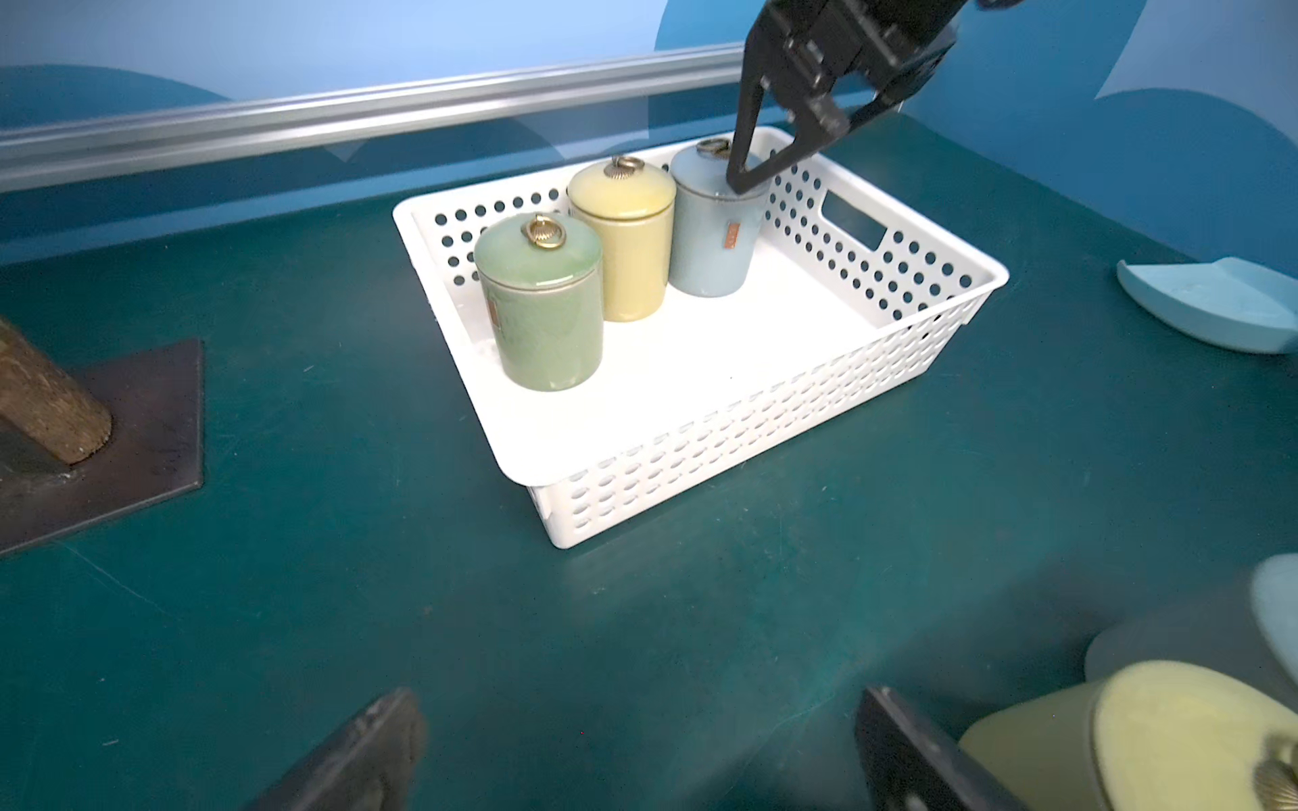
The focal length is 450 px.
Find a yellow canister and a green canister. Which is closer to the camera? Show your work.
Yellow canister: pixel (620, 239), depth: about 31.4 cm
Green canister: pixel (541, 301), depth: about 26.1 cm
Compare the depths: 26.1 < 31.4
Answer: green canister
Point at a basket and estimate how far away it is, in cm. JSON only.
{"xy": [738, 436], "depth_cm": 25.7}
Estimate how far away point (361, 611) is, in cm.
22.8
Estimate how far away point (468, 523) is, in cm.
25.7
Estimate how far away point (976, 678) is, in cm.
22.1
